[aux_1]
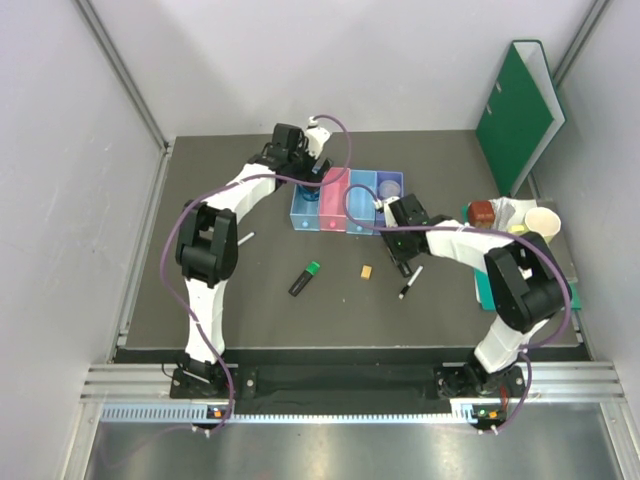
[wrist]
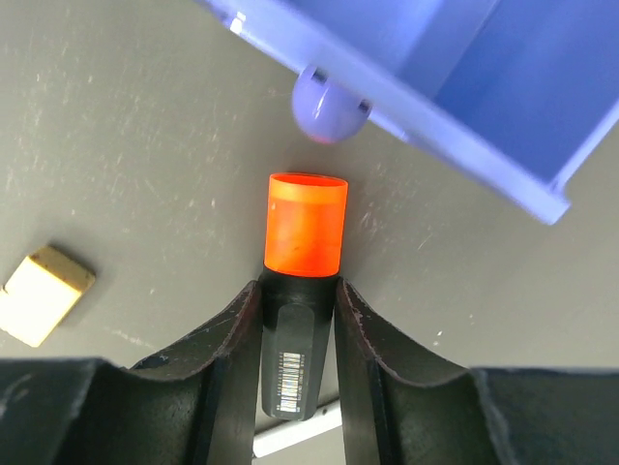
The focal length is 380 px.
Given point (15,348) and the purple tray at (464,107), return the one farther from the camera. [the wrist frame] point (15,348)
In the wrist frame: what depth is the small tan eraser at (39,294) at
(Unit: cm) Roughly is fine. 13
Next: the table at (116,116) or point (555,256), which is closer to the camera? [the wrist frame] table at (116,116)
